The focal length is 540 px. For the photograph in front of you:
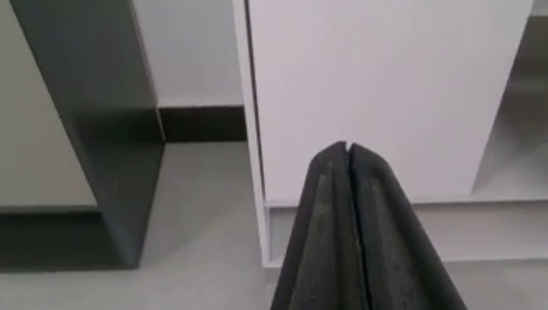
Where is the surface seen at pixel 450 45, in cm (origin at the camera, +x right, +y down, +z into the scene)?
(16.6, -10.2, 50.0)

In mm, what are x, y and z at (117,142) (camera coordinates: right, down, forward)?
(-206, -15, 728)

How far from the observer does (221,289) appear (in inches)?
29.72

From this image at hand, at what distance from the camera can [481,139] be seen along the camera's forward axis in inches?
22.85

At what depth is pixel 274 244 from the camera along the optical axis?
0.753m

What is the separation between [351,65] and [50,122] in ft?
1.059

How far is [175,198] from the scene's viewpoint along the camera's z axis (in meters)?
0.883

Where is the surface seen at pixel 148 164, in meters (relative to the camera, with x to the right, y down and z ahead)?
(-0.198, 0.016, 0.873)

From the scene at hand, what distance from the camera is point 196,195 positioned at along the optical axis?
0.886 meters

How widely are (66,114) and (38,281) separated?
32.5cm

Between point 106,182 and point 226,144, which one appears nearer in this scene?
point 106,182

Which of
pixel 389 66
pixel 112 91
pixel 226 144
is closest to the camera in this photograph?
pixel 389 66

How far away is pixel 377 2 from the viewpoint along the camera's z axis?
0.475 m

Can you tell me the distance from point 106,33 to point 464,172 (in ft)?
1.555

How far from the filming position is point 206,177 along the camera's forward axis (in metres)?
0.913

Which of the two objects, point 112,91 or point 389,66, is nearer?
point 389,66

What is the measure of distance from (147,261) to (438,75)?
50.1cm

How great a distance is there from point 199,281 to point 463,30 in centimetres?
49.1

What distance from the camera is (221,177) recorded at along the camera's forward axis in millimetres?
911

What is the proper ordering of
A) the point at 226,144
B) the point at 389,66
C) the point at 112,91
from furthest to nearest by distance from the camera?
the point at 226,144 > the point at 112,91 > the point at 389,66

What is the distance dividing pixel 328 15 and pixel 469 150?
0.769 ft

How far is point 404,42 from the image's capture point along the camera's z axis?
1.643 ft
